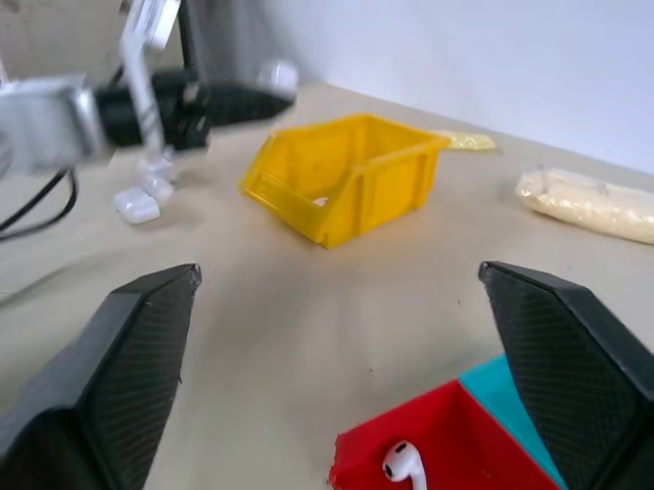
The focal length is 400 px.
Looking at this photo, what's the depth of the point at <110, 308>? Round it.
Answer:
Approx. 7 centimetres.
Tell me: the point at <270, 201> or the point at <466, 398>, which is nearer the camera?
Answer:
The point at <466, 398>.
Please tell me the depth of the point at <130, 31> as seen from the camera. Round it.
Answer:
Approx. 24 centimetres.
